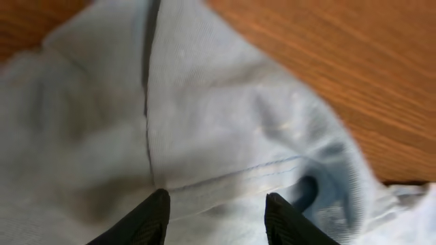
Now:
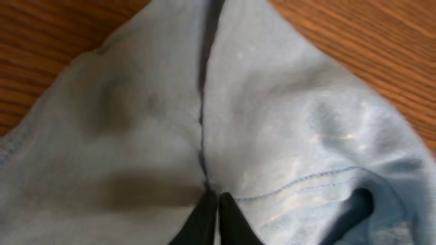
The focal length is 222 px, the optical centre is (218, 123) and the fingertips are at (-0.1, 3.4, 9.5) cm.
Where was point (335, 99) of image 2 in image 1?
[269, 92]
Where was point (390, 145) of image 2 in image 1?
[320, 132]
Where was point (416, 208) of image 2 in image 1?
[345, 187]
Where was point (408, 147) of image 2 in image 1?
[333, 132]
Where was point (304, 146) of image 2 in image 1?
[248, 138]
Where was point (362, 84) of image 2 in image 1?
[293, 78]
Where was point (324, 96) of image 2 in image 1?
[259, 89]
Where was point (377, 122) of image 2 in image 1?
[307, 112]
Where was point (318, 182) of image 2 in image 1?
[263, 172]
